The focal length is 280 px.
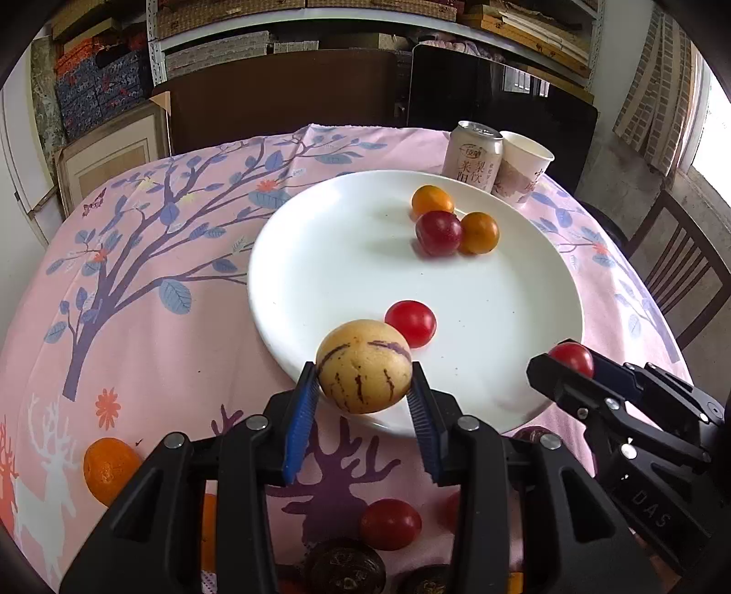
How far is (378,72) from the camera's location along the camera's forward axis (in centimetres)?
73.1

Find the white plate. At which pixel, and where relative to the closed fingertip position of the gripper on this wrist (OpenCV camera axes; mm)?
[320, 256], offset (-32, -70, 89)

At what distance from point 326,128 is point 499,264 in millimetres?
380

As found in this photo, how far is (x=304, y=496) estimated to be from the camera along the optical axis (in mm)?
122

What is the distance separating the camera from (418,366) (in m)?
0.110

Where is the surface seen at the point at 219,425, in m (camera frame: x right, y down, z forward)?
(-0.084, 0.074, 0.141)

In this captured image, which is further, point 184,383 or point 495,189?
point 495,189

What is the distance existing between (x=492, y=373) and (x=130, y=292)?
0.305 m

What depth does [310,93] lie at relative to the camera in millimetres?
758

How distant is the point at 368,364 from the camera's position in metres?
0.096

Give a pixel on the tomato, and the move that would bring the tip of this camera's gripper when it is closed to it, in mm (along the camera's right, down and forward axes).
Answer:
[571,357], offset (102, -7, -24)

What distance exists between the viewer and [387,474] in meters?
0.133

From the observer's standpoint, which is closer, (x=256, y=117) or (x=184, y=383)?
(x=184, y=383)

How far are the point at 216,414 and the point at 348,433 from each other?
8.1cm

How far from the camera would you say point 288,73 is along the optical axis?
690 millimetres

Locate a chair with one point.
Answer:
(676, 270)

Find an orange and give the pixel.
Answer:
[110,469]

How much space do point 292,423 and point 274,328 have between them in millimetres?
81

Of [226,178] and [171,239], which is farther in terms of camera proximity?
[226,178]

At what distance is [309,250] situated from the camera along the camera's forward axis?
21.9 centimetres

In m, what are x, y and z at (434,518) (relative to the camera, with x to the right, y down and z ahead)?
(0.040, 0.119, 0.117)
